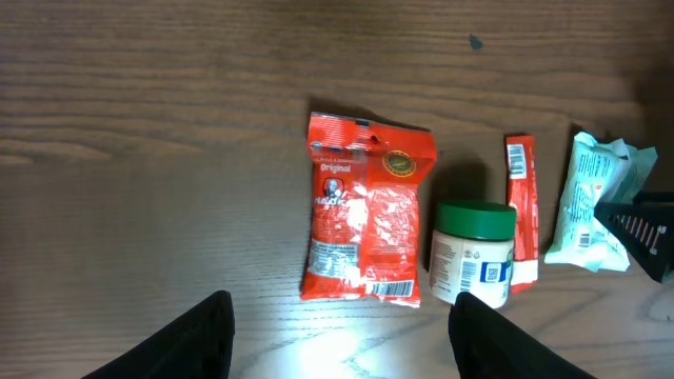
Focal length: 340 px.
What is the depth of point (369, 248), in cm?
29.2
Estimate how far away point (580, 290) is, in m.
0.364
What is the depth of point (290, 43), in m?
0.292
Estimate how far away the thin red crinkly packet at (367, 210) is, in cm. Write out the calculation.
Physical size ≈ 15.2 cm
Opposite edges: (362, 296), (373, 122)
Size in the image = √((373 − 362)² + (296 − 122)²) = 174 px
Distance from the camera = focal length × physical size / size in the image = 340 × 15.2 / 174 = 29.7 cm
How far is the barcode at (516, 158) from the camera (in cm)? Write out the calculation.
Physical size ≈ 3.4 cm
Opposite edges: (515, 144), (518, 178)
Size in the image = √((518 − 515)² + (178 − 144)²) = 34 px
Distance from the camera = focal length × physical size / size in the image = 340 × 3.4 / 34 = 34.0 cm
